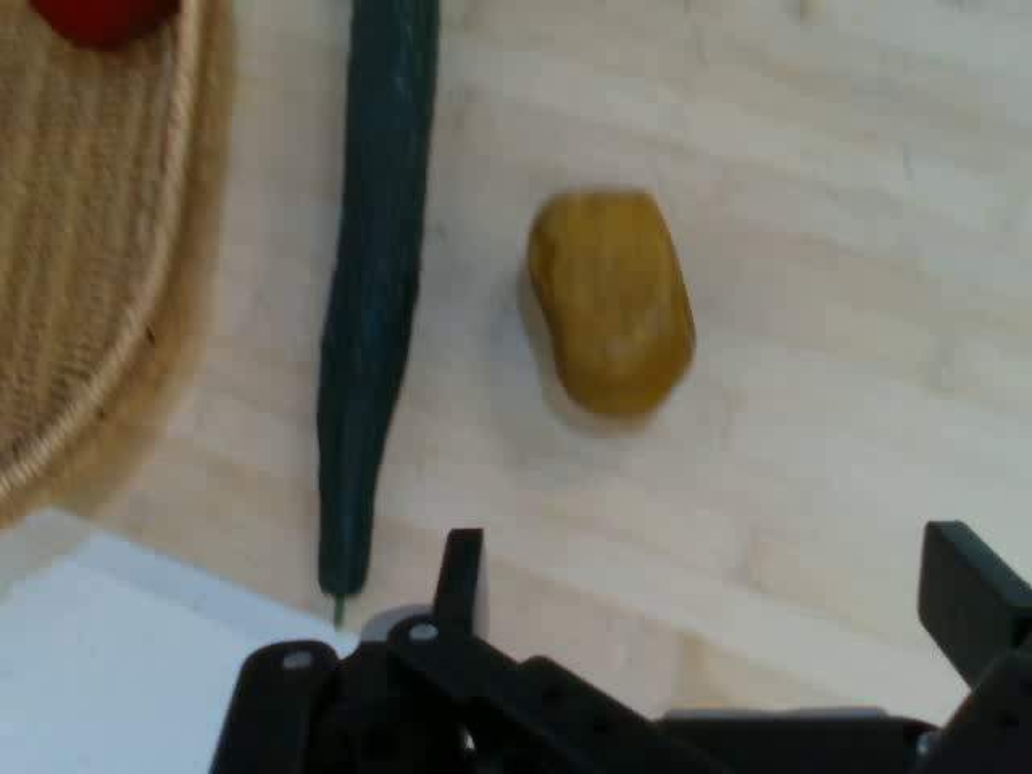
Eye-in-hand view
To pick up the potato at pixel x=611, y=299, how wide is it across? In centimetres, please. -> 5.3 centimetres.
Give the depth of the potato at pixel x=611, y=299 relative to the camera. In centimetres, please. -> 35.5 centimetres.
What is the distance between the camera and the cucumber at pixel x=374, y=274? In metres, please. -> 0.383 metres.
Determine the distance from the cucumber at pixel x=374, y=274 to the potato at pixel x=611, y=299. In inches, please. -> 3.7 inches.
